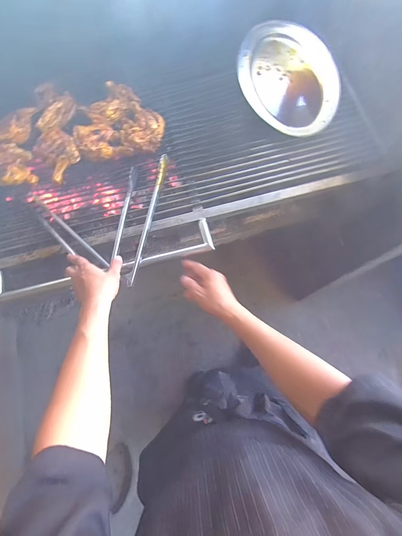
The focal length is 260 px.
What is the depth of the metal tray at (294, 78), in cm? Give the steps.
Endpoints: (288, 21), (288, 135)
Physical size: about 30.8 cm
Apparent size = 135 - 21 = 114 px
Distance = focal length * physical size / apparent size = 260 * 30.8 / 114 = 70.2 cm
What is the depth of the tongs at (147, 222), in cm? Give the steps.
Endpoints: (166, 155), (127, 285)
Physical size: about 32.1 cm
Apparent size = sqrt((166 - 127)^2 + (285 - 155)^2) = 136 px
Distance = focal length * physical size / apparent size = 260 * 32.1 / 136 = 61.4 cm
